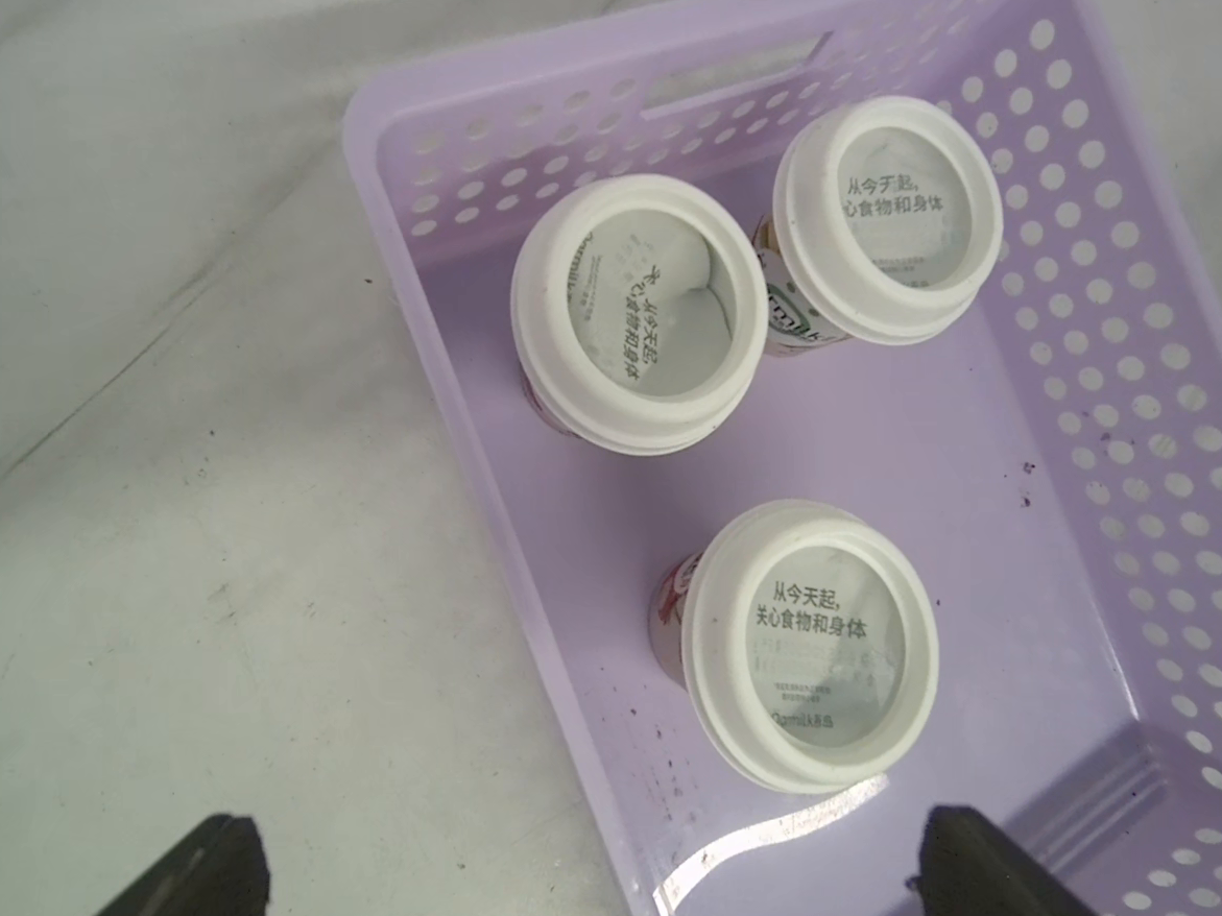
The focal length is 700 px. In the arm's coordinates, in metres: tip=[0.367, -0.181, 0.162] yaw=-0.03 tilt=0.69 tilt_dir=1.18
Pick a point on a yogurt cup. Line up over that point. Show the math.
Yogurt cup: pixel (790, 622)
Spot straight below the gripper: (444, 679)
Offset right in the picture ≈ 0.081 m
Offset up in the picture ≈ 0.020 m
Picture right, in the arm's axes = (cos(yaw), sin(yaw)) = (cos(-0.03), sin(-0.03)) = (1.000, -0.030)
Picture up, in the arm's axes = (-sin(yaw), cos(yaw)) = (0.030, 1.000)
Move = offset right * picture right + offset up * picture up = 0.081 * (1.000, -0.030) + 0.020 * (0.030, 1.000) = (0.082, 0.018) m
New position = tip + move = (0.367, -0.181) + (0.082, 0.018) = (0.449, -0.163) m
Length of the move = sqrt(0.082^2 + 0.018^2) = 0.084 m
Lined up before moving (within 0.02 m)? 0.084 >= 0.02, so no
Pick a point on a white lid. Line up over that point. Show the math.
White lid: pixel (887, 152)
Spot straight below the gripper: (444, 679)
Offset right in the picture ≈ 0.116 m
Offset up in the picture ≈ 0.146 m
Picture right, in the arm's axes = (cos(yaw), sin(yaw)) = (cos(-0.03), sin(-0.03)) = (1.000, -0.030)
Picture up, in the arm's axes = (-sin(yaw), cos(yaw)) = (0.030, 1.000)
Move = offset right * picture right + offset up * picture up = 0.116 * (1.000, -0.030) + 0.146 * (0.030, 1.000) = (0.120, 0.143) m
New position = tip + move = (0.367, -0.181) + (0.120, 0.143) = (0.487, -0.038) m
Length of the move = sqrt(0.120^2 + 0.143^2) = 0.187 m
Lined up before moving (within 0.02 m)? 0.187 >= 0.02, so no
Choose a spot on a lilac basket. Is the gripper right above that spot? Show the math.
Lilac basket: pixel (1158, 721)
Spot straight below the gripper: (444, 679)
Offset right in the picture ≈ 0.300 m
Offset up in the picture ≈ -0.029 m
Picture right, in the arm's axes = (cos(yaw), sin(yaw)) = (cos(-0.03), sin(-0.03)) = (1.000, -0.030)
Picture up, in the arm's axes = (-sin(yaw), cos(yaw)) = (0.030, 1.000)
Move = offset right * picture right + offset up * picture up = 0.300 * (1.000, -0.030) + (-0.029) * (0.030, 1.000) = (0.299, -0.038) m
New position = tip + move = (0.367, -0.181) + (0.299, -0.038) = (0.666, -0.219) m
Length of the move = sqrt(0.299^2 + (-0.038)^2) = 0.301 m
Lined up (within 0.02 m)? 0.301 >= 0.02, so no
